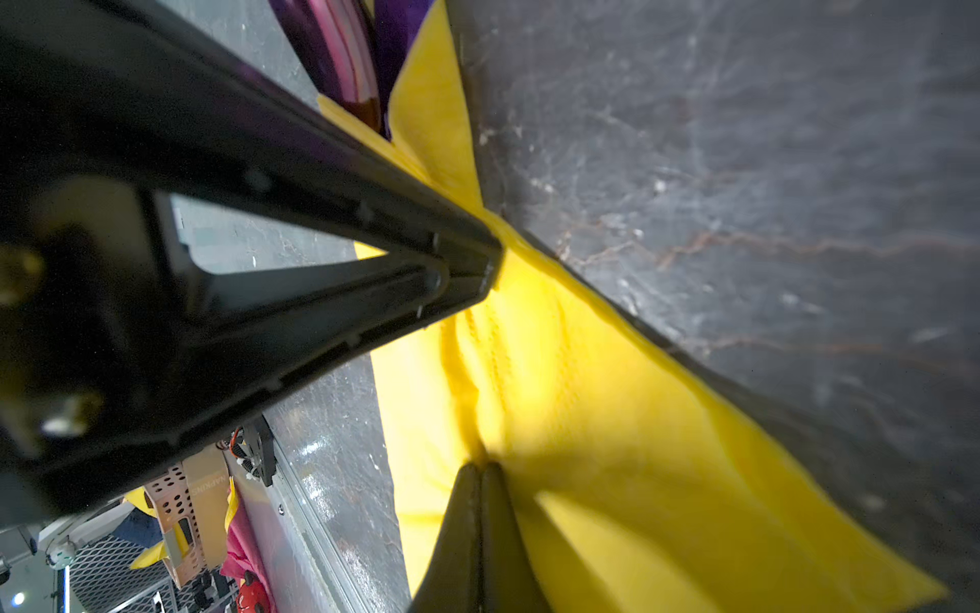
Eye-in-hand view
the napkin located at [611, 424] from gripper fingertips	4.7 cm.
